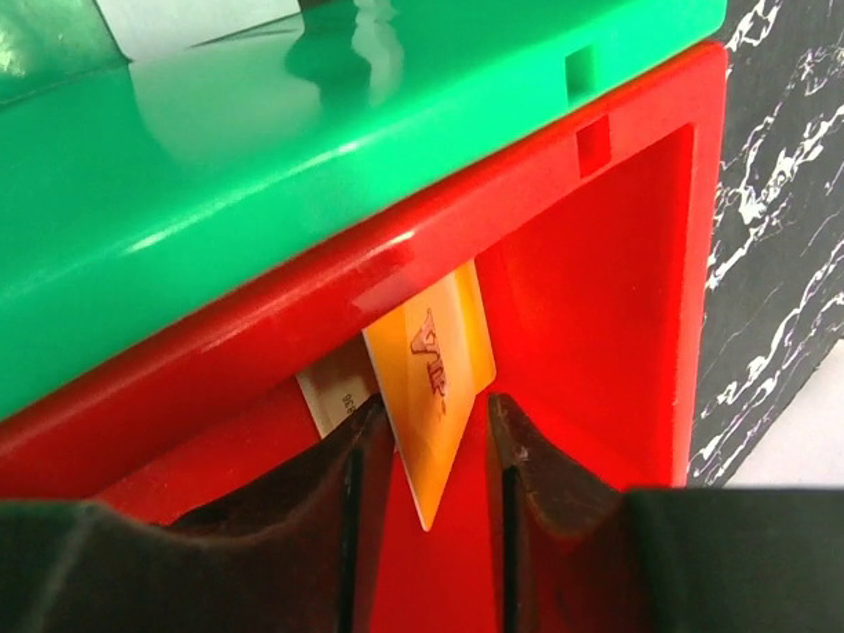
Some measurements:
Question: hand left of the green plastic bin located at [226, 163]?
Answer: Nope.

Question: Imagine someone sliding the red plastic bin located at [626, 273] over to the green plastic bin located at [226, 163]. Right or left, in the image?
Answer: Left.

Question: Across the image, toward the red plastic bin located at [626, 273], which way does the tan-orange thin rectangular card located at [440, 363] need to go? Left or right?
Answer: Right.

Question: Which way in the image, up or down, should the robot move the tan-orange thin rectangular card located at [440, 363] to put it at the green plastic bin located at [226, 163]?
Answer: Up.

Question: Taking the red plastic bin located at [626, 273] as the reference, is the green plastic bin located at [226, 163] farther or closer from the camera's point of view?
Answer: Closer.

Question: To reach where the green plastic bin located at [226, 163] sits, must the tan-orange thin rectangular card located at [440, 363] move closer to the camera or farther from the camera?
Answer: Closer.

